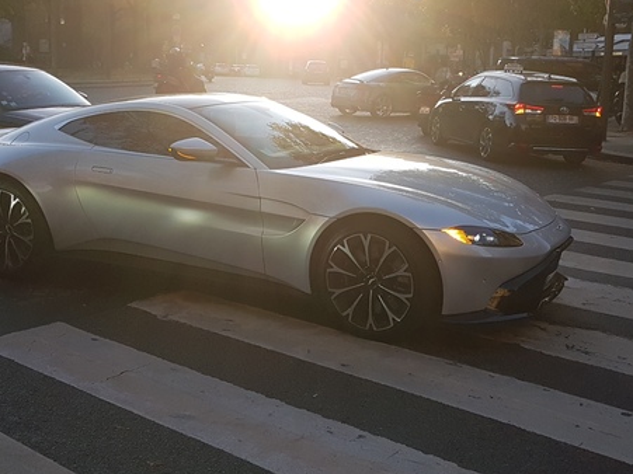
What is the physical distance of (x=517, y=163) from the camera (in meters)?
15.3

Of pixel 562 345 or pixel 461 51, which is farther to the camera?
pixel 461 51

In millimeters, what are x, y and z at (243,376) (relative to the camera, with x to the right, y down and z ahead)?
(-387, 741, 4810)

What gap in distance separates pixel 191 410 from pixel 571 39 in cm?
5534

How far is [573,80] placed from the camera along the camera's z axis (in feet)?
49.5

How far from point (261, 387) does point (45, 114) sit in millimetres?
6930

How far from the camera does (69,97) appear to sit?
11.4 m

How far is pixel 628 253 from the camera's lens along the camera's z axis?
26.6 ft

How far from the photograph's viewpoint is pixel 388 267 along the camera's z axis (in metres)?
5.26

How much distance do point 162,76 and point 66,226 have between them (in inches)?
557

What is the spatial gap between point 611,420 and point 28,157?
4.42 m

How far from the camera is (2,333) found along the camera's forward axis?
18.1ft

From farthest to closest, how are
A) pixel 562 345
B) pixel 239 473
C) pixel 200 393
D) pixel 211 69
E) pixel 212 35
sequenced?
pixel 212 35, pixel 211 69, pixel 562 345, pixel 200 393, pixel 239 473

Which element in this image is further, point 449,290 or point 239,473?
point 449,290

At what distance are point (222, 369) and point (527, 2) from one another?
4822 centimetres

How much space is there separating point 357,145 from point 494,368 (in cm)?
246

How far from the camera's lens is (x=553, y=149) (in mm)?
14728

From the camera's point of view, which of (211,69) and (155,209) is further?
(211,69)

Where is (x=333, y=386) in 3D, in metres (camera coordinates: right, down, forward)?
(0.09, 0.77, 4.67)

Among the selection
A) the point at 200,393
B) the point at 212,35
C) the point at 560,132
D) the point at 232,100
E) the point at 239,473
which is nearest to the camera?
the point at 239,473

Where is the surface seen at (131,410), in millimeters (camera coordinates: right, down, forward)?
(-887, 830, 4352)

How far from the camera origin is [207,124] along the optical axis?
6.10 meters

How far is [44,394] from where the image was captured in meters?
4.54
